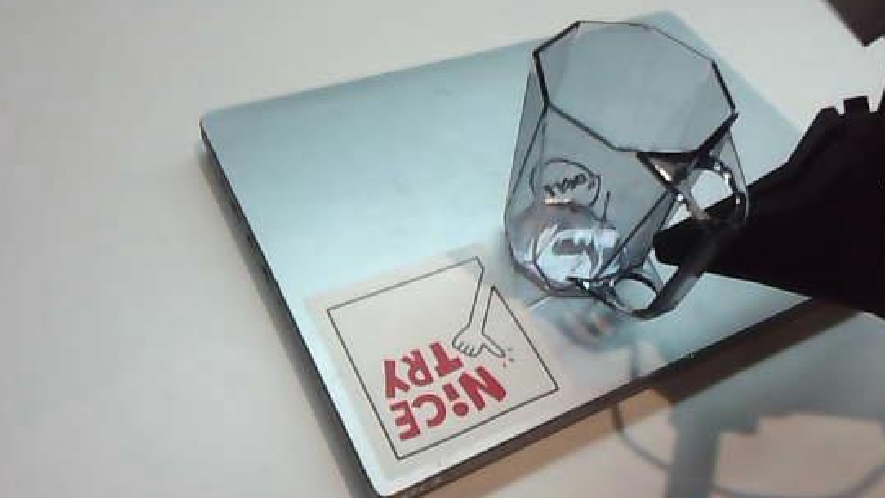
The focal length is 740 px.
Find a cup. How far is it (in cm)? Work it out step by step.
Location: (627, 116)
Endpoints: (610, 304), (657, 27)
Span in pixels = sqrt((657 - 610)^2 + (304 - 27)^2) = 281 px
Physical span: about 12.3 cm
Depth = focal length * physical span / span in pixels = 740 * 12.3 / 281 = 32.4 cm
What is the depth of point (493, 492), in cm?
30.7
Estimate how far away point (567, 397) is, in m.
0.317
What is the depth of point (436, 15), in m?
0.506
